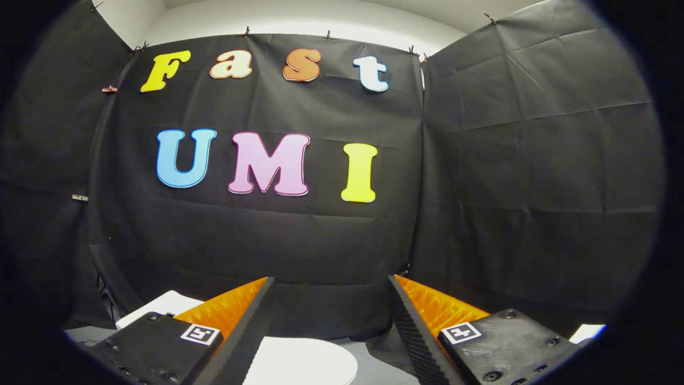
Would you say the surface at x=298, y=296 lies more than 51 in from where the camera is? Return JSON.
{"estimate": false}

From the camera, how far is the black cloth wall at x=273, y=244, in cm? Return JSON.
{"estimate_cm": 94.7}

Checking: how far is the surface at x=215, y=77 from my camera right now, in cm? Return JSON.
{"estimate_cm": 93.3}

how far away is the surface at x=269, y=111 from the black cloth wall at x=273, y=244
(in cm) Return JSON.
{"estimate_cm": 70.1}

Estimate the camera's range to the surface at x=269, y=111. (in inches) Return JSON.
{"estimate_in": 39.0}

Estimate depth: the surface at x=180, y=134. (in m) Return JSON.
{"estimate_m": 0.865}

